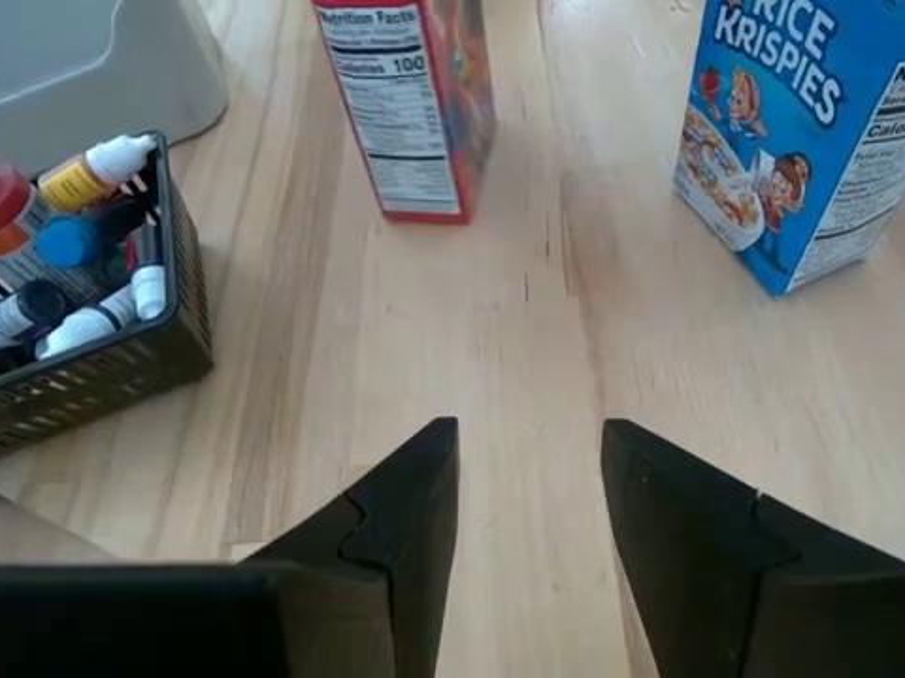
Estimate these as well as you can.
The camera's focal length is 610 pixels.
The correct sideways move for the gripper to line up with the white cap at column 115, row 159 is to the left.
The black basket at column 78, row 387 lies, in relation to the red cereal box at column 404, row 44, on the left side of it in the image.
The white cap at column 115, row 159 is the target; the vertical direction the red cereal box at column 404, row 44 needs to travel in the image is down.
